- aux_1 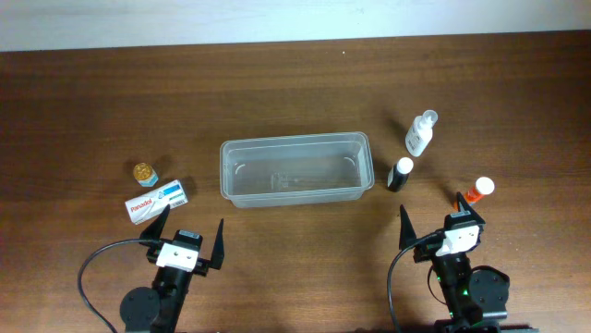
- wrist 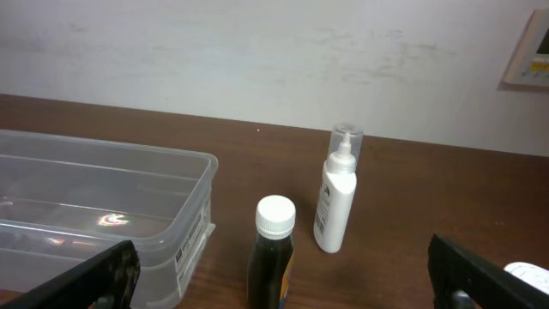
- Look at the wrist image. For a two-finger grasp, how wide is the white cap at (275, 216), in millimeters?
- Close to 29 mm.
